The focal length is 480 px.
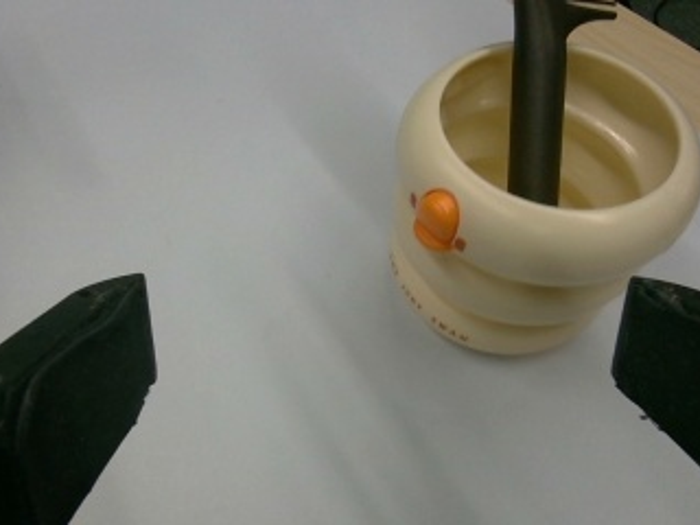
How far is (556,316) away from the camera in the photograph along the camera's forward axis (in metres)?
0.177

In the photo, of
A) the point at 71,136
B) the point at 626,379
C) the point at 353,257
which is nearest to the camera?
the point at 626,379

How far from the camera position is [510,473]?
194 millimetres

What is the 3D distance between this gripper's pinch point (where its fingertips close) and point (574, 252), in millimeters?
67

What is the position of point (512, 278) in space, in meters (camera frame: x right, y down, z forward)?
(0.053, 0.005, 0.157)

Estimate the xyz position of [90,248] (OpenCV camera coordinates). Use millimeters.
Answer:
(-142, -8, 257)

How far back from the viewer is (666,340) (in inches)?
3.22

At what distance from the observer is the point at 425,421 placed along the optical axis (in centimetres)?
20.6

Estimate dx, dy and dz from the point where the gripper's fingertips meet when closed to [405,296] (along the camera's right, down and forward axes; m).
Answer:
(0.020, 0.010, 0.124)

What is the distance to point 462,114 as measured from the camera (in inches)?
7.74

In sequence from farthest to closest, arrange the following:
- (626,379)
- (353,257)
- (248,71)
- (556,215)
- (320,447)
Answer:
(248,71) → (353,257) → (320,447) → (556,215) → (626,379)

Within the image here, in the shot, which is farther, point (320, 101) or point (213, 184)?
point (320, 101)

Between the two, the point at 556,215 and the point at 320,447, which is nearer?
the point at 556,215

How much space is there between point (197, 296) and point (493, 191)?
0.522 ft

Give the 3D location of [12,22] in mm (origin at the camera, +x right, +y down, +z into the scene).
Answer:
(-265, -188, 365)

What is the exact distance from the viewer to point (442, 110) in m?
0.176

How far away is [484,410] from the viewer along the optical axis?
0.207 meters

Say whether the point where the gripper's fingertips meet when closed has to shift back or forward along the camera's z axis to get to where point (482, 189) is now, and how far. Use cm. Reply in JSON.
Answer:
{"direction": "forward", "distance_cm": 3.1}

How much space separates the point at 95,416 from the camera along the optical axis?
65 mm

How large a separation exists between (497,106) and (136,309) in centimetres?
17.5

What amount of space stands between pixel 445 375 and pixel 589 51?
0.142 metres

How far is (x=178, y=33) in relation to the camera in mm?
352

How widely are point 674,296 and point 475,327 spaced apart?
11.4 cm

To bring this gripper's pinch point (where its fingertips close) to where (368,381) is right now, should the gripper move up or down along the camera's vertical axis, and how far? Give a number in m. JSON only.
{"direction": "down", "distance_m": 0.047}

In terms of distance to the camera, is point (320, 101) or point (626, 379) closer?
point (626, 379)

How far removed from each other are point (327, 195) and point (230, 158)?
0.219ft
